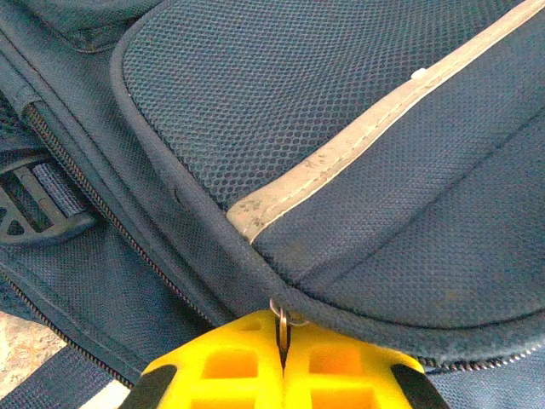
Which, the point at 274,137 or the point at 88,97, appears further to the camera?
the point at 88,97

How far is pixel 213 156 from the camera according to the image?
0.092m

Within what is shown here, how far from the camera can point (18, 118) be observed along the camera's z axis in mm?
125

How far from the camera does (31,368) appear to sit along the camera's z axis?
14.5 cm

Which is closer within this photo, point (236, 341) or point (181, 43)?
point (236, 341)

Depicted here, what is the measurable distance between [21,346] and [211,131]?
0.135m

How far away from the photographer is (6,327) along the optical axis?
5.77 inches

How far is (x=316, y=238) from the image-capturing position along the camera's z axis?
75 mm

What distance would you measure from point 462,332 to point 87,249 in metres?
0.123

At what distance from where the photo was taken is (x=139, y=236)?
116mm

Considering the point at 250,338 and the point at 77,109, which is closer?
the point at 250,338

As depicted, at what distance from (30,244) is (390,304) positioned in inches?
4.65

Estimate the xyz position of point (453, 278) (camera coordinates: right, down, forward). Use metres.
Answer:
(0.037, 0.015, 0.069)

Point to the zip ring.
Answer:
(278, 312)

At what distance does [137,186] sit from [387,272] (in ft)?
0.287

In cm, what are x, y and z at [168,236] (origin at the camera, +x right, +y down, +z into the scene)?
(-3.7, 1.1, 11.4)

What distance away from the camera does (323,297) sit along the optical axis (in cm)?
7.0

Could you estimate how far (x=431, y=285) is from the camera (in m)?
0.068
